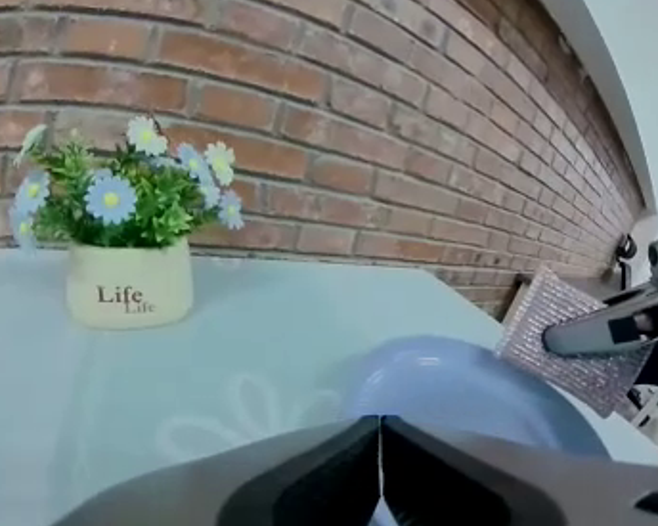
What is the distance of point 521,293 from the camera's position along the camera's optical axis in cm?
85.8

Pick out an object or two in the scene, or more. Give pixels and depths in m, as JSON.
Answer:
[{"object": "flower pot", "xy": [131, 299], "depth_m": 0.232}]

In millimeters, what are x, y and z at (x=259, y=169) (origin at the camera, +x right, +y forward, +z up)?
(-103, 414, 136)

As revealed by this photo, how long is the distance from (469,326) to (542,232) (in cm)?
69.9

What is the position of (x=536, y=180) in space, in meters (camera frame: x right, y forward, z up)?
(0.597, 0.702, 0.252)

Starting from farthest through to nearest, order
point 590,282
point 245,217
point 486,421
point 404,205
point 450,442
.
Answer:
point 590,282 > point 404,205 > point 245,217 > point 486,421 > point 450,442

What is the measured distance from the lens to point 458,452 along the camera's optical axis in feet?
0.225

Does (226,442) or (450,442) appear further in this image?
(226,442)

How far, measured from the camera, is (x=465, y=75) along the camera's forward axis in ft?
1.547

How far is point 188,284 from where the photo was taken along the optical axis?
0.281 metres

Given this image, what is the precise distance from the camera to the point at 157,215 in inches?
8.70

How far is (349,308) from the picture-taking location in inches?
14.94

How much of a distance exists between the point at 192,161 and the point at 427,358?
27.7 cm

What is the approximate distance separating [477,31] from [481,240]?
493 mm

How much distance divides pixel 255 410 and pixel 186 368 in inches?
2.76

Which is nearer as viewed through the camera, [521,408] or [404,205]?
[521,408]

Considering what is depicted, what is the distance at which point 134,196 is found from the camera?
19.2 centimetres

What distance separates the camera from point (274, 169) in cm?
42.3
